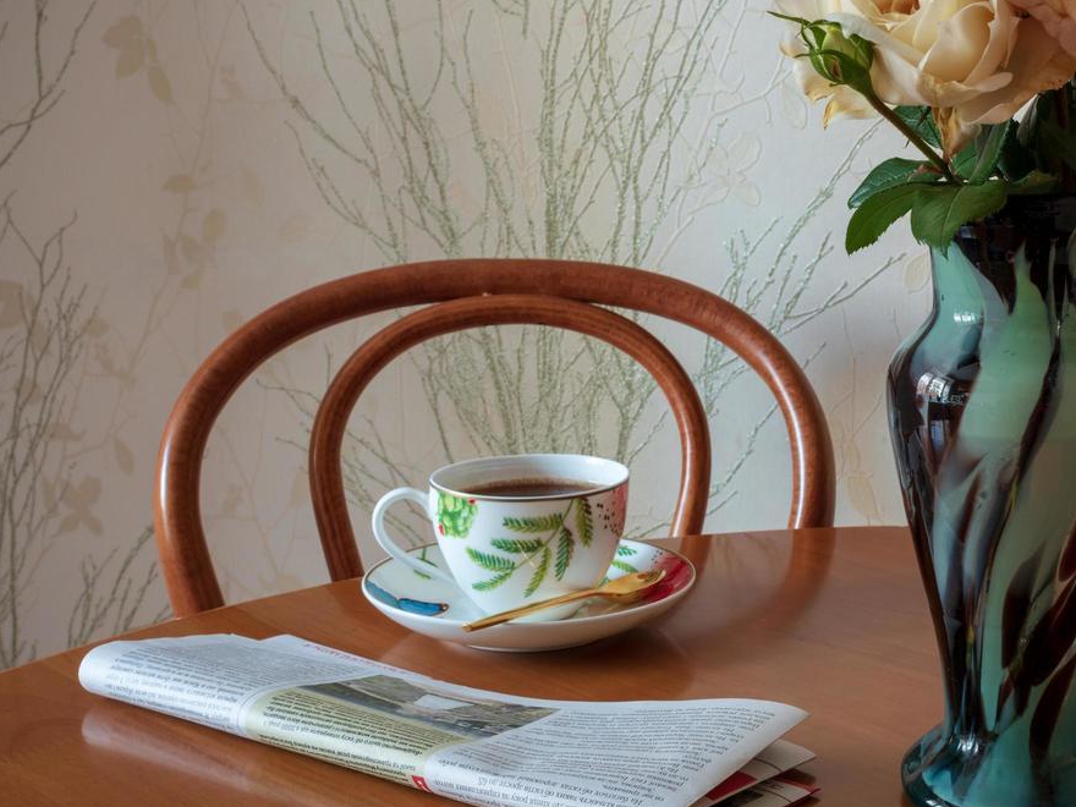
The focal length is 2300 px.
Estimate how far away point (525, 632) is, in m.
1.057
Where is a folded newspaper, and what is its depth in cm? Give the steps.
Pixel: (484, 737)
Opposite edges: (84, 662), (813, 791)
Span in pixels = √((813 - 84)² + (791 - 662)²) = 740 px
Physical span ≈ 30.0 cm
Depth = focal length × physical span / span in pixels = 2300 × 30.0 / 740 = 93.2 cm
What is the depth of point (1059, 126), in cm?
84.3
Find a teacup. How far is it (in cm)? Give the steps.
Pixel: (516, 527)
Opposite edges: (374, 536), (626, 516)
Span in pixels = √((626 - 374)² + (536 - 516)²) = 253 px
Physical span ≈ 12.0 cm
Depth = focal length × physical span / span in pixels = 2300 × 12.0 / 253 = 109.1 cm
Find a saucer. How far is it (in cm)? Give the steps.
Pixel: (572, 630)
Opposite edges: (374, 608), (687, 593)
Span in pixels = √((687 - 374)² + (608 - 593)²) = 313 px
Physical span ≈ 15.1 cm
Depth = focal length × physical span / span in pixels = 2300 × 15.1 / 313 = 111.0 cm
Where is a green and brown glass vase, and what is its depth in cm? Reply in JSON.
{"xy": [1024, 509], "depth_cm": 84.9}
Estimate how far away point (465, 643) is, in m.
1.085
